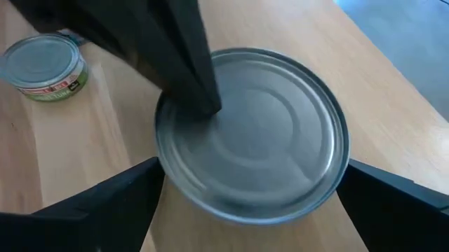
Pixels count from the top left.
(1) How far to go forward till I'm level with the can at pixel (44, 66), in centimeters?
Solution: Roughly 18.3 cm.
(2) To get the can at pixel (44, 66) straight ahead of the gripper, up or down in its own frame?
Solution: Up.
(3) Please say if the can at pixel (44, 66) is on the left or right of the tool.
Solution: Left.
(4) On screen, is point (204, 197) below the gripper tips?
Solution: Yes.
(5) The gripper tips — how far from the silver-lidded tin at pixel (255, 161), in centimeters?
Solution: Roughly 1.4 cm.
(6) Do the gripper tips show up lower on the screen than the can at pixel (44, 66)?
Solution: Yes.
